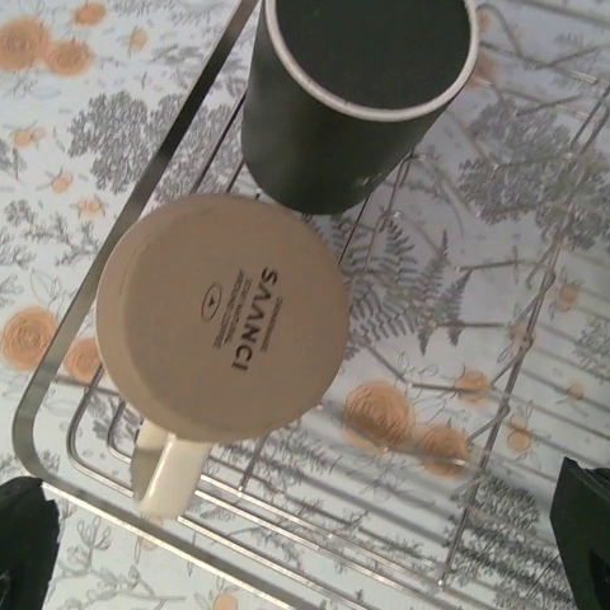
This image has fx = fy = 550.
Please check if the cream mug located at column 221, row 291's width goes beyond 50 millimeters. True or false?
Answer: true
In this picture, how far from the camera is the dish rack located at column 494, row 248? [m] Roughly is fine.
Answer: The dish rack located at column 494, row 248 sits about 0.33 meters away.
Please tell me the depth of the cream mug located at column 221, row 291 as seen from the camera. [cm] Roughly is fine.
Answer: About 19 centimeters.
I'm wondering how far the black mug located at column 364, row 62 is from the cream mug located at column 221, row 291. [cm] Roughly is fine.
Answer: I get 10 centimeters.
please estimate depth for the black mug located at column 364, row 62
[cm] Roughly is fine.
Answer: That's 20 centimeters.
